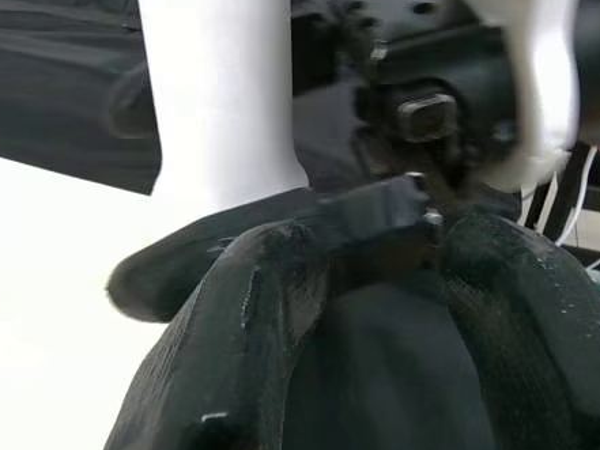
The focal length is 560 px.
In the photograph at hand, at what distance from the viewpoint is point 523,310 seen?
6.6cm

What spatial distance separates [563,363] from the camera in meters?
0.06

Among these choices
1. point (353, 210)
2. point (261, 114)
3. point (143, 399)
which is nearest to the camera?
point (143, 399)

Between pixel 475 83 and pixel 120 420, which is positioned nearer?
pixel 120 420

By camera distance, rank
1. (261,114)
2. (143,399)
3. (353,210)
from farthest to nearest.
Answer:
(261,114), (353,210), (143,399)

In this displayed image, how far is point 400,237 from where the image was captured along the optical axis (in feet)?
0.36

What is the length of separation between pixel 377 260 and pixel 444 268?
20 mm

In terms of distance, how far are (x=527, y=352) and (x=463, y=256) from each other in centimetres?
2.1

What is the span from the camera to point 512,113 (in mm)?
134

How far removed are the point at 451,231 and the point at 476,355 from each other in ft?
0.07

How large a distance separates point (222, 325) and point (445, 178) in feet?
0.32

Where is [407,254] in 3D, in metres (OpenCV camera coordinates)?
(0.022, 0.006, 0.111)

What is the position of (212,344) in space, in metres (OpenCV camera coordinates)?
(-0.010, 0.013, 0.063)

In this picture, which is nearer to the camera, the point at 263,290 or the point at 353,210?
the point at 263,290

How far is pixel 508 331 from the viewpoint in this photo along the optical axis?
6.9 cm

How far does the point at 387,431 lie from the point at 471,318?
0.503ft

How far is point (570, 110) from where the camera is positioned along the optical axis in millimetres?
130

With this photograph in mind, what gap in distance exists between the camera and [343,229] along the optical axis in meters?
0.11

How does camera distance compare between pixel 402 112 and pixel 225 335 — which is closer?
pixel 225 335

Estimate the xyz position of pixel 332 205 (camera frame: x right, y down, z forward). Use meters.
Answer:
(0.007, -0.004, 0.112)

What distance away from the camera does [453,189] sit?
148 mm

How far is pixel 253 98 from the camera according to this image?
15.5 centimetres

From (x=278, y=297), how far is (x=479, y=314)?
29mm
